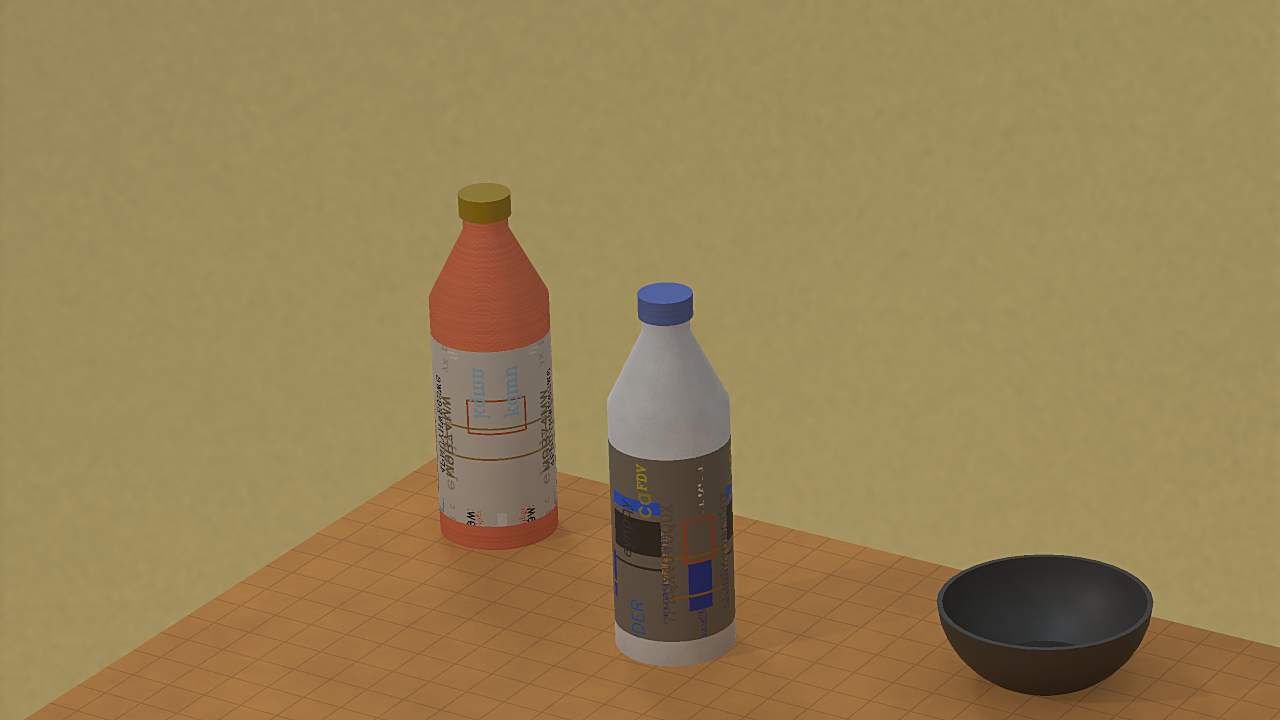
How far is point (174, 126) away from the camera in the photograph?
6.059m

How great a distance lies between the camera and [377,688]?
2762mm

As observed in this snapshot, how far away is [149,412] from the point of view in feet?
17.329

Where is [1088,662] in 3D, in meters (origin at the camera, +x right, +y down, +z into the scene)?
(0.239, 0.161, 2.691)

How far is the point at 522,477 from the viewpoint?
2.904 metres

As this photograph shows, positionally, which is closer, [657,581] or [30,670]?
[657,581]

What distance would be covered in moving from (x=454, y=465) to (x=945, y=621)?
1.115ft

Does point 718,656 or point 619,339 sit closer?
point 718,656

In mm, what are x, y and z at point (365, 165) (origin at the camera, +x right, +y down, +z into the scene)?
(-322, -228, 5920)

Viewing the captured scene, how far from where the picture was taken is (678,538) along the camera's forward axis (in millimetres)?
2745

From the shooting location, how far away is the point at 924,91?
608.9 centimetres

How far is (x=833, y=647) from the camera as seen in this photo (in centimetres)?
279.1

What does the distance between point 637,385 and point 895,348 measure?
266.5cm

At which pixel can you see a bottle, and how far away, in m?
(671, 492), 2.734 m

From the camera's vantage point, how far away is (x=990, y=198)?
18.908 feet

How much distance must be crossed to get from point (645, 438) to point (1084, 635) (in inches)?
10.62

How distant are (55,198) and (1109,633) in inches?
127.72

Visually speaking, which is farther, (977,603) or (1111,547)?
(1111,547)
